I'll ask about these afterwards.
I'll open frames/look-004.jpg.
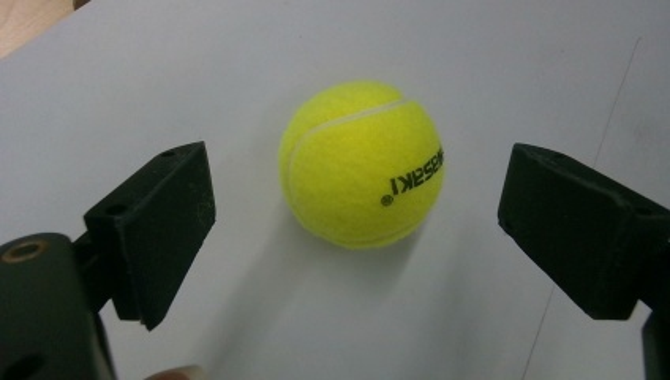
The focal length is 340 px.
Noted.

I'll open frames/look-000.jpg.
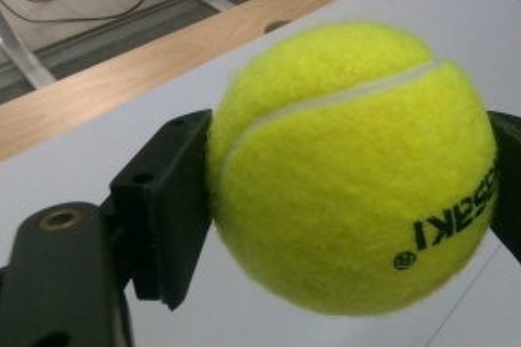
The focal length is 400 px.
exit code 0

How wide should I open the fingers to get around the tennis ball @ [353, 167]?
6.6 centimetres

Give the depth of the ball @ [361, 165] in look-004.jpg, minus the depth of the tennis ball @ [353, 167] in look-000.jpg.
3.3 centimetres

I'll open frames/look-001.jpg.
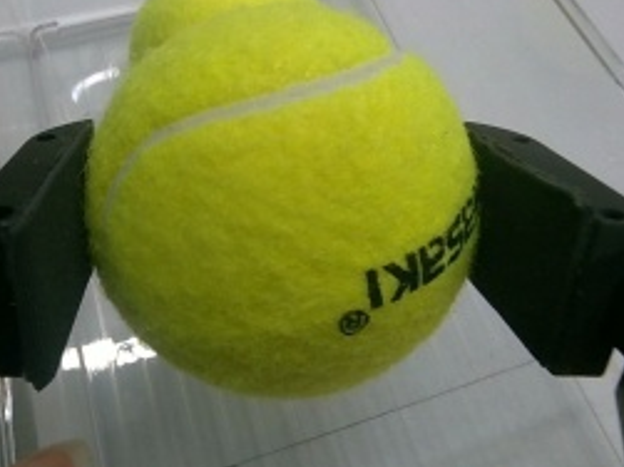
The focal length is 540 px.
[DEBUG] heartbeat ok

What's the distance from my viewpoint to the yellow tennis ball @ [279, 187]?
7.7 centimetres

